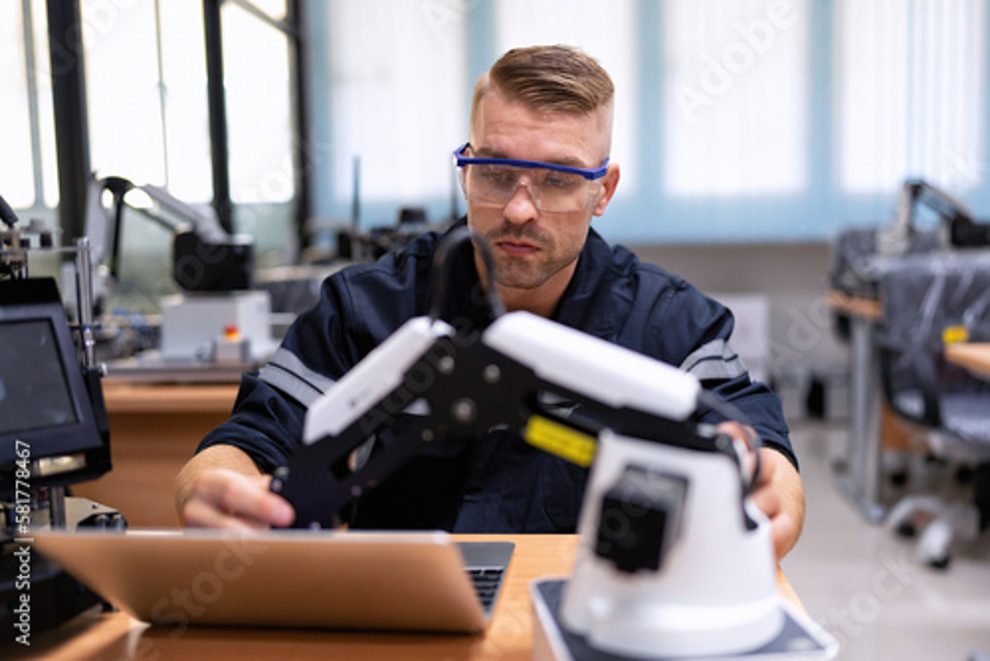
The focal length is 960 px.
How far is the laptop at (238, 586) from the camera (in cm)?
79.6
